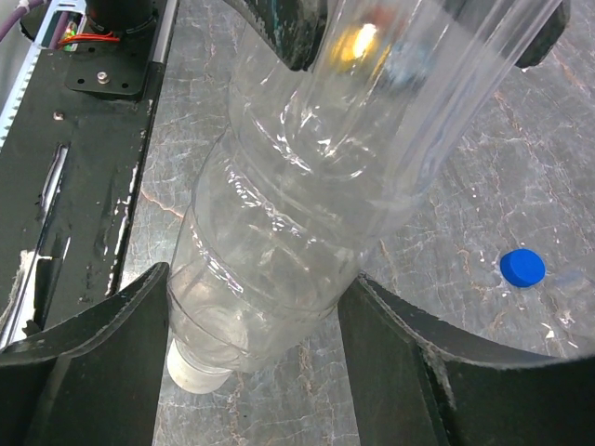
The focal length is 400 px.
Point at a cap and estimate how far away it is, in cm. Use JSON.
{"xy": [523, 269], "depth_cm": 31.5}
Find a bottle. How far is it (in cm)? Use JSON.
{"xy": [296, 243], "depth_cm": 11.6}
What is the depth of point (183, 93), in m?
0.379
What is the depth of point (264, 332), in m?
0.127
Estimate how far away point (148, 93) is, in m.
0.374
